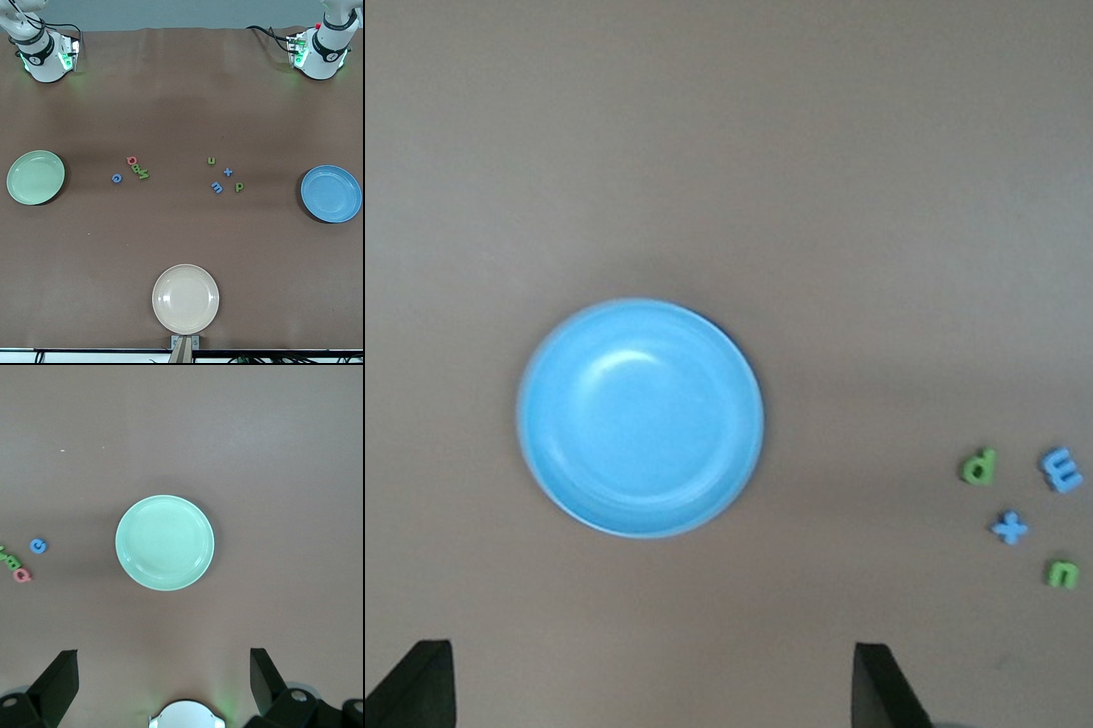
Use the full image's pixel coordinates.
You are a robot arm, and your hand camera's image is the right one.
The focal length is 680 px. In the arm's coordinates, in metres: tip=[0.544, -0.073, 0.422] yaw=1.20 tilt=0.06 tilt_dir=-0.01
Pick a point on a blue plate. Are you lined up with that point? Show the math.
Blue plate: at (640, 418)
Spot straight below the gripper: (673, 429)
Offset right in the image ≈ -0.029 m
Offset up in the image ≈ 0.011 m
Image right, in the arm's axes = (cos(yaw), sin(yaw)) = (cos(1.20), sin(1.20)) = (0.362, 0.932)
Image up, in the arm's axes = (-sin(yaw), cos(yaw)) = (-0.932, 0.362)
Move = offset right * image right + offset up * image up = -0.029 * (0.362, 0.932) + 0.011 * (-0.932, 0.362) = (-0.021, -0.023) m
Target = tip + move = (0.544, -0.073) + (-0.021, -0.023) = (0.523, -0.096) m
Distance to move = sqrt((-0.021)^2 + (-0.023)^2) = 0.031 m
Lined up (within 0.02 m)? 0.031 >= 0.02, so no
